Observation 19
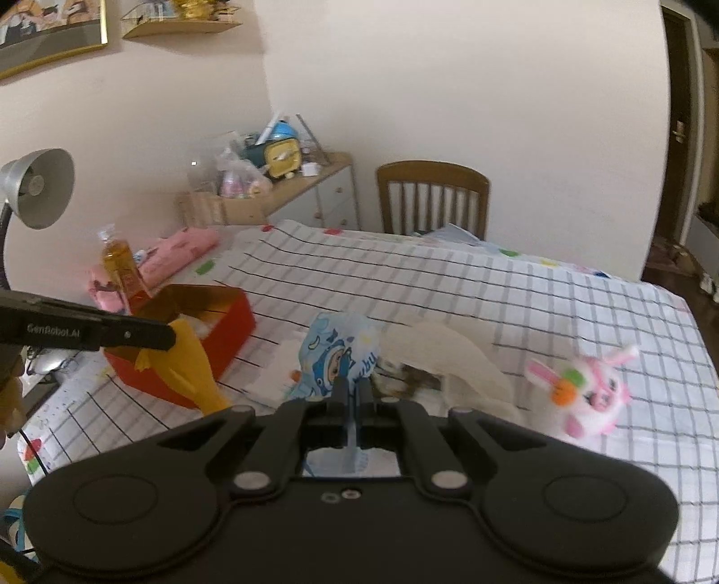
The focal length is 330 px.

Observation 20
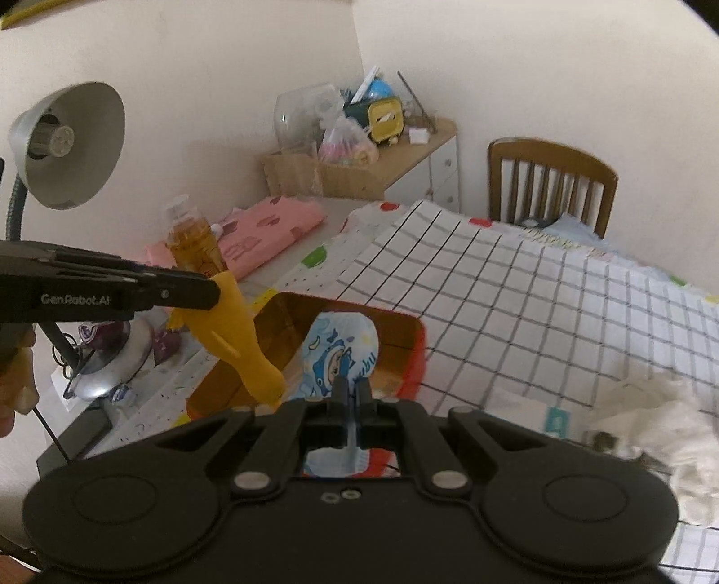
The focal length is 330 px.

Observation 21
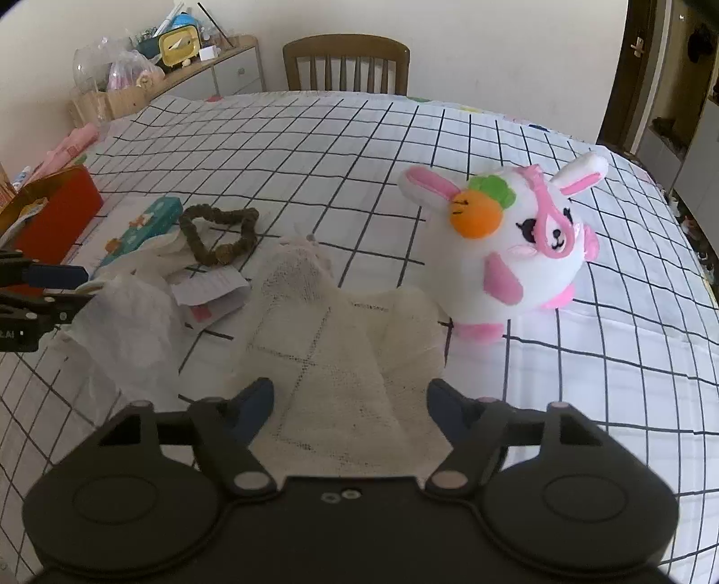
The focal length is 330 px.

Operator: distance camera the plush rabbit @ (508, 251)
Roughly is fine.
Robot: I'd estimate 0.14 meters.
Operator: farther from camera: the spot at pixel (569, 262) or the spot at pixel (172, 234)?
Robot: The spot at pixel (172, 234) is more distant.
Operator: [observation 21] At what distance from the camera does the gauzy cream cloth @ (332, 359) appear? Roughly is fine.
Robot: Roughly 0.18 meters from the viewpoint.
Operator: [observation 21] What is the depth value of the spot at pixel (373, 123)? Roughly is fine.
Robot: 0.38 meters, roughly.
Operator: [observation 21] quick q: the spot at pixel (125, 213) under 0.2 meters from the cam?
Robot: no
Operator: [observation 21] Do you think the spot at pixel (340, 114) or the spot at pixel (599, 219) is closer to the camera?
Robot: Pretty sure it's the spot at pixel (599, 219).
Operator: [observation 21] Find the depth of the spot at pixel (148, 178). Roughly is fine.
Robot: 0.35 meters, roughly.
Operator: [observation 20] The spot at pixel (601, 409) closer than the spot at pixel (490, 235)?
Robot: yes
